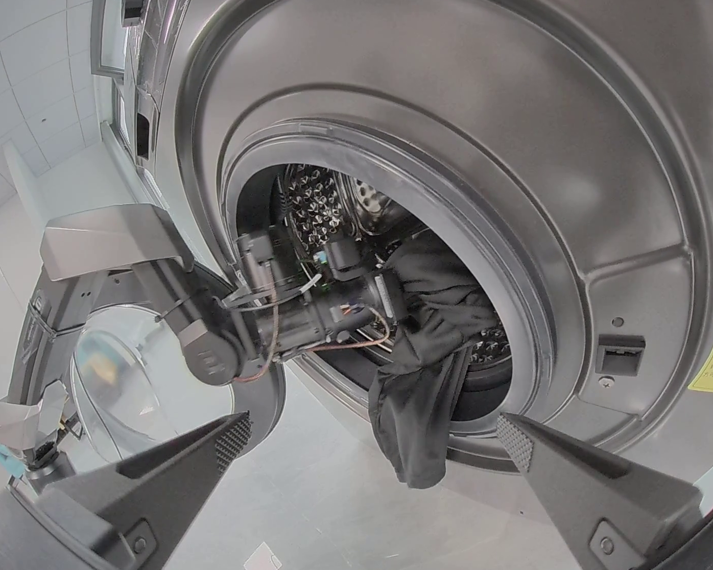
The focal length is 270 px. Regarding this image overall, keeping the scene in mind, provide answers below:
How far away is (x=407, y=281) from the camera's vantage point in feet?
0.776

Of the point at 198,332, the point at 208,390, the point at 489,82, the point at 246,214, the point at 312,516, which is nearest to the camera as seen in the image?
the point at 489,82

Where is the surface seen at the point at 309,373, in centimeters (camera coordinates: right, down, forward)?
(-7.8, 14.5, 42.0)

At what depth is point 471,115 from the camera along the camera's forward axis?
75 mm

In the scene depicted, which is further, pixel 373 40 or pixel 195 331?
pixel 195 331

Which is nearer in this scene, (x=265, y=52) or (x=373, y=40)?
(x=373, y=40)

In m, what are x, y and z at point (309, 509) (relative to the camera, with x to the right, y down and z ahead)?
(-0.116, 0.532, 0.509)

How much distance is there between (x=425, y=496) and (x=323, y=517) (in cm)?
23.9

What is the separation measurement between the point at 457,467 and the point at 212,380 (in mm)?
307

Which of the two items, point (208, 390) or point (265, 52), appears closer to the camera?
point (265, 52)

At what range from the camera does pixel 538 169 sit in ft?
0.236

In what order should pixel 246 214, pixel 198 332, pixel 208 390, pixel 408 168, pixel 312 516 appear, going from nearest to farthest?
pixel 408 168 → pixel 198 332 → pixel 246 214 → pixel 208 390 → pixel 312 516

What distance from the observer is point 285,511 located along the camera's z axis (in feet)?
1.720

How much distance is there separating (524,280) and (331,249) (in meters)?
0.164

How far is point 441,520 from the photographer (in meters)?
0.380

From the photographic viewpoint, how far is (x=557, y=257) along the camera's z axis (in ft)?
0.283

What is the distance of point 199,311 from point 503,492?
42.4cm

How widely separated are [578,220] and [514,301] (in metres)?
0.045

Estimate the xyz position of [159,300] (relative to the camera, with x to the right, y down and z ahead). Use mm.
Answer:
(-174, 14, 203)

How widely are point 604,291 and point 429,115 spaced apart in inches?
3.76

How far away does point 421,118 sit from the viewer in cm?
8.7

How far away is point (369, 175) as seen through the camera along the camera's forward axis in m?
0.112

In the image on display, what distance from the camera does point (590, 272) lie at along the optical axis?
0.080 m
